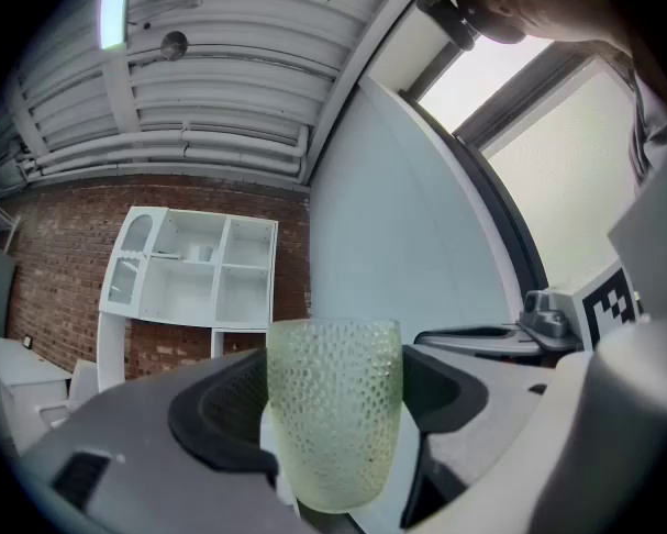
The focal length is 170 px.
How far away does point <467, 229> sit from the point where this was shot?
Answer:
It's about 28.8 centimeters away.
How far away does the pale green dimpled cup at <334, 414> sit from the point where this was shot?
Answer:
It's about 5.2 centimeters away.
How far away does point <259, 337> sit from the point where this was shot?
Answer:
It's about 99.3 centimeters away.
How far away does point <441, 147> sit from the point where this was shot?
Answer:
It's about 38.3 centimeters away.
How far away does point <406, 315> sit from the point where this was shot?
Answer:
It's about 42.5 centimeters away.
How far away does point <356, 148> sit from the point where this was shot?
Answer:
It's about 78.8 centimeters away.
